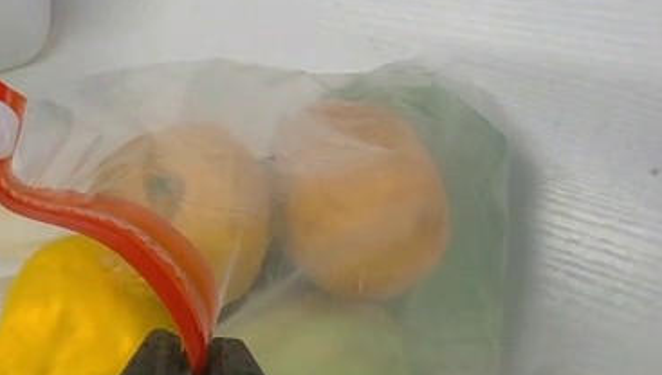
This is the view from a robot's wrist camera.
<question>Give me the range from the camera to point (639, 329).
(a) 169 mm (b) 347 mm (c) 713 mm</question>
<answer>b</answer>
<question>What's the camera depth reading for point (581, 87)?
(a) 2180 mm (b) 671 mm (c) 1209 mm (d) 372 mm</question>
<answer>d</answer>
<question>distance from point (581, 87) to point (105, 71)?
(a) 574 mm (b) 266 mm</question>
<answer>b</answer>
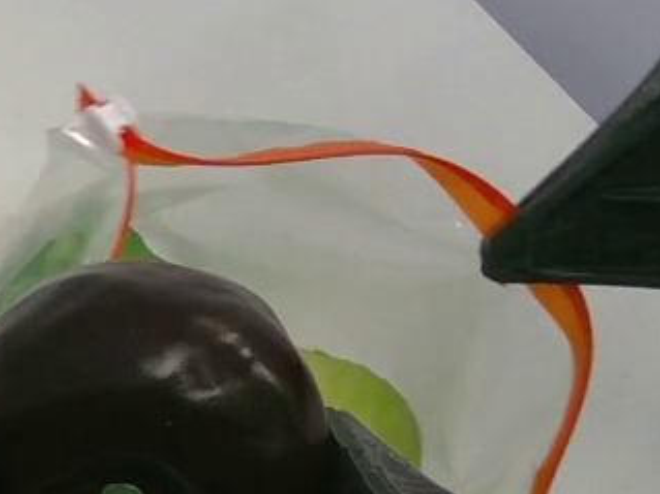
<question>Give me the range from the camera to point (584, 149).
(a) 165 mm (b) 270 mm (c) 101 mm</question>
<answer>b</answer>
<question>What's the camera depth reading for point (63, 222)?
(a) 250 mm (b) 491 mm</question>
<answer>b</answer>
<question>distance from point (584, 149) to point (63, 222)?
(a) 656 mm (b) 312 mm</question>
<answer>b</answer>
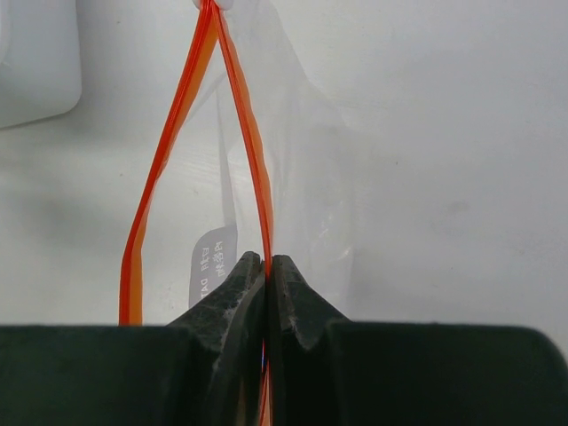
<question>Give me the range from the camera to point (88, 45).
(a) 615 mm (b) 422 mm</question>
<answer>b</answer>
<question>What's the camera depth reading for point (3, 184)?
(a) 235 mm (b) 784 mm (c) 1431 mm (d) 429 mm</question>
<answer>d</answer>
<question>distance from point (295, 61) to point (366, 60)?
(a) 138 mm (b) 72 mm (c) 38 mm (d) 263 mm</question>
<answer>b</answer>
